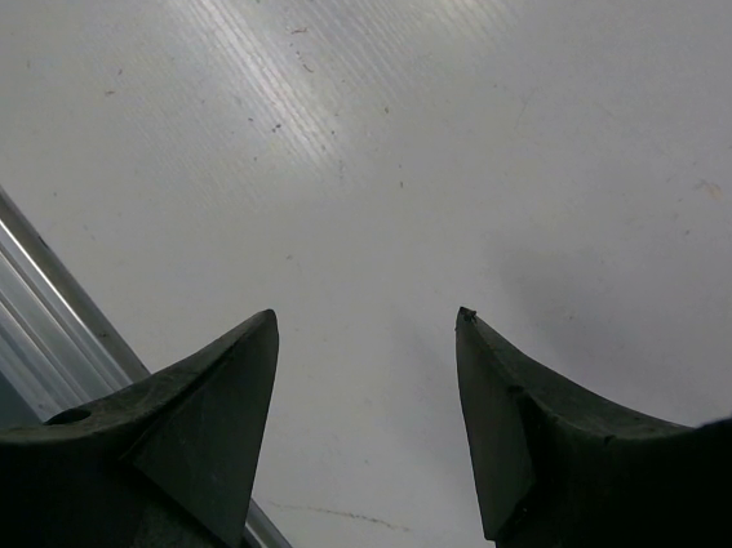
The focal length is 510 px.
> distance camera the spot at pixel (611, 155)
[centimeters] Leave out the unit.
24.4
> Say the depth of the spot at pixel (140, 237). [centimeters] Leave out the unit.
32.4
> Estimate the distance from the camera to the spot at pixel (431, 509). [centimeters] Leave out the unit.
32.4
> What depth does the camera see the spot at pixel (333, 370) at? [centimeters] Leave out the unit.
31.5
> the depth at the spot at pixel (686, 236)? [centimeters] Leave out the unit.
24.5
